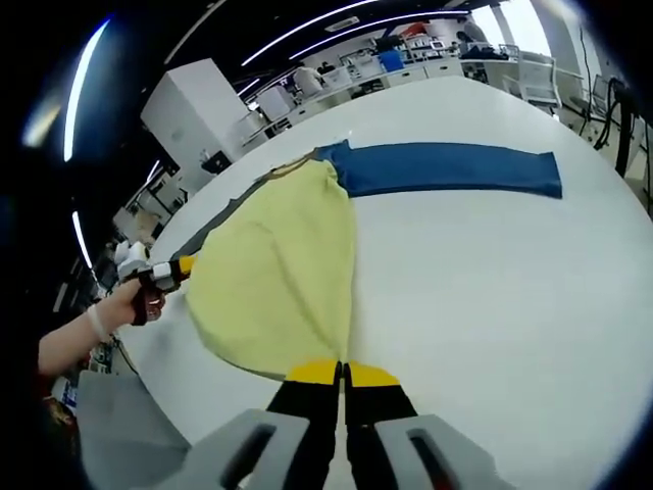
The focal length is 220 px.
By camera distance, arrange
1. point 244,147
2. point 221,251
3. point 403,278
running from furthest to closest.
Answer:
point 244,147 > point 221,251 > point 403,278

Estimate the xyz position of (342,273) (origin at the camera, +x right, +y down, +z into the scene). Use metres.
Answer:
(0.003, 0.010, 0.176)

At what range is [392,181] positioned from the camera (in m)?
0.23

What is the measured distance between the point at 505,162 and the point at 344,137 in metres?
0.35

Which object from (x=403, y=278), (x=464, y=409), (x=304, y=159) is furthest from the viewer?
(x=304, y=159)

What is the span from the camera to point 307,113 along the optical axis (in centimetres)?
195.3

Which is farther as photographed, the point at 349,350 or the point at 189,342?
the point at 189,342

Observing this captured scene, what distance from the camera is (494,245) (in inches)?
5.17

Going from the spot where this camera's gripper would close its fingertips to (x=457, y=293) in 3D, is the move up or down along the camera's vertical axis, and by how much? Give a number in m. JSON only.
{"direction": "up", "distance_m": 0.033}

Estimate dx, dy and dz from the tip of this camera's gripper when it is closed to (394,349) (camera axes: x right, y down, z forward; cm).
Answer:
(2.4, 0.1, -0.2)

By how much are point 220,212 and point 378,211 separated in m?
0.48

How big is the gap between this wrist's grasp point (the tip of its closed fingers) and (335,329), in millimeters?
23

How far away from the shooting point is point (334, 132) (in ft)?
1.63

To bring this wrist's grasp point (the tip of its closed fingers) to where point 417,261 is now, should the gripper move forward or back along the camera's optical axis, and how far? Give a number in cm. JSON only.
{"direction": "forward", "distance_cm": 3.0}

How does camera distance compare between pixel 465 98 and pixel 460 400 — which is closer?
pixel 460 400

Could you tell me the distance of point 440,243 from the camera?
0.16 m

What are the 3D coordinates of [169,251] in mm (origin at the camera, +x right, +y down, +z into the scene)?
(-669, -36, 661)

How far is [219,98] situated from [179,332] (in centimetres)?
343.9

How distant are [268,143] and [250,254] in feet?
3.06

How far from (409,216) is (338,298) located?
0.10 metres

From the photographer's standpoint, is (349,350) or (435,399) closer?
(435,399)

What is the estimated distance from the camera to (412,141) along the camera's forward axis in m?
0.28

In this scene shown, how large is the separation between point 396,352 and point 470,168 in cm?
20.4

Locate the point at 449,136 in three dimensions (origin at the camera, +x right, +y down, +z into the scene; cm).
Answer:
(16.4, -18.4, 24.9)

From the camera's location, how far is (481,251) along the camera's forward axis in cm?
13.5

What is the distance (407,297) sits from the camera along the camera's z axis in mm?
144

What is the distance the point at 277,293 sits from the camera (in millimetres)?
195
